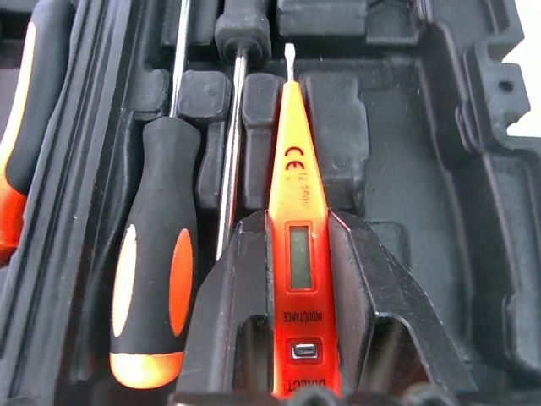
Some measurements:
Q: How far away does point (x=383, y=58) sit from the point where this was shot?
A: 13.3 cm
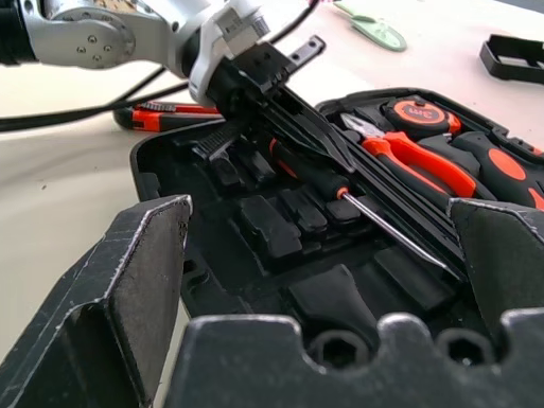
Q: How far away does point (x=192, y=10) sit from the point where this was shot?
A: 26.5 cm
